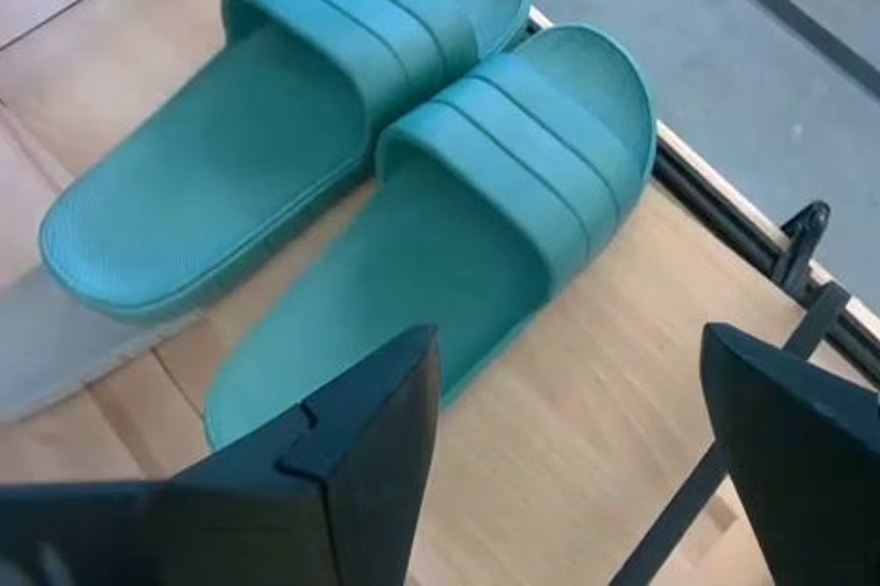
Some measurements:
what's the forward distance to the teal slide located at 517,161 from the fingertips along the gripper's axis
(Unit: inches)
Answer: 5.9 in.
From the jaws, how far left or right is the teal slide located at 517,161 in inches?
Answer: 0.6 in left.
